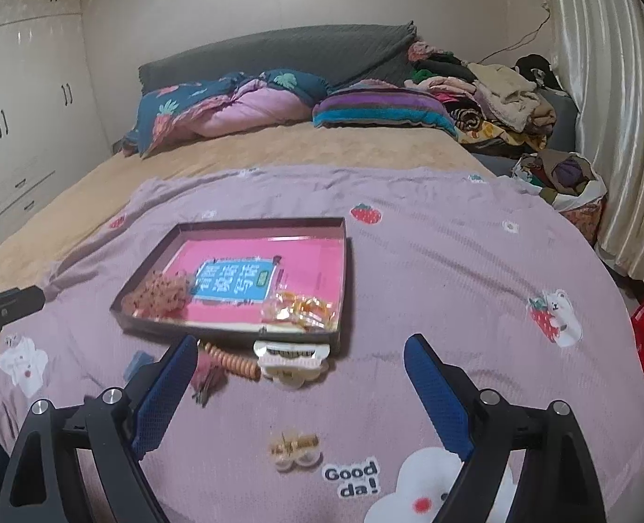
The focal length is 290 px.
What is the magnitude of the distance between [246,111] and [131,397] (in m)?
1.369

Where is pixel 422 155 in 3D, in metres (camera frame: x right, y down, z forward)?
(0.305, -0.315, 0.787)

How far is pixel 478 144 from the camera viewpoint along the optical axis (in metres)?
1.338

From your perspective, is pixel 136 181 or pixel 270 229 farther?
pixel 136 181

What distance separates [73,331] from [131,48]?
269.9 cm

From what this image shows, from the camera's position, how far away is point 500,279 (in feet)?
1.129

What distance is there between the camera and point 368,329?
12.31 inches

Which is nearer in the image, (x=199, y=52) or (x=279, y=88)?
(x=279, y=88)

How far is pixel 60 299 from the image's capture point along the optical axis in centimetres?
37.3

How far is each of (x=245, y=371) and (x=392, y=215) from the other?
0.365 meters

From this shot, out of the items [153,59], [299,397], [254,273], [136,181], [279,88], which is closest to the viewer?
[299,397]

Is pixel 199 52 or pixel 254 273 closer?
pixel 254 273

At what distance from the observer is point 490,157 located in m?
1.362

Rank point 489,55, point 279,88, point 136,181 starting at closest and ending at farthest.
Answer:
point 136,181 → point 279,88 → point 489,55

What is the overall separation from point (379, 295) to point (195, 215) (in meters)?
0.409

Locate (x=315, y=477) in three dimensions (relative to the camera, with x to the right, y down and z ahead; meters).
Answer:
(-0.002, 0.182, 0.192)

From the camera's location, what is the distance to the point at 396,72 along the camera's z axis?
5.378 ft

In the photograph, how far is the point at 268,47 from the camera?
1601 millimetres

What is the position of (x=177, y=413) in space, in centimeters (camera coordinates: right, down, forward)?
(-14.4, 15.6, 23.4)

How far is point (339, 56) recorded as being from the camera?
161.3cm

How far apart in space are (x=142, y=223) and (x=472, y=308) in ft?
2.111

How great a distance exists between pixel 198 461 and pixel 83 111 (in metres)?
3.058

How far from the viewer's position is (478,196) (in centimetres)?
55.0
